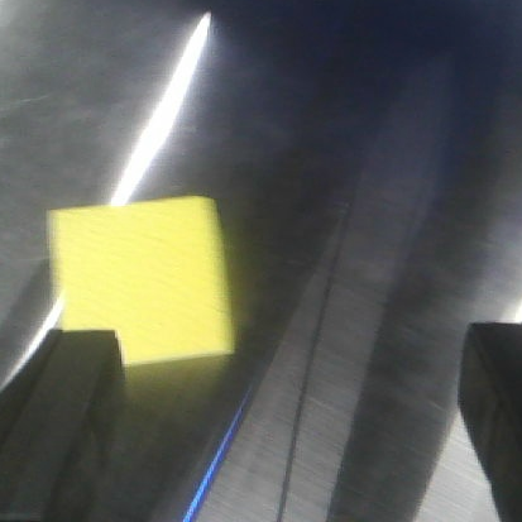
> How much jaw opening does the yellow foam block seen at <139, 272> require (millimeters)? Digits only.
61
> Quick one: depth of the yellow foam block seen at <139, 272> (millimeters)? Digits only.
237
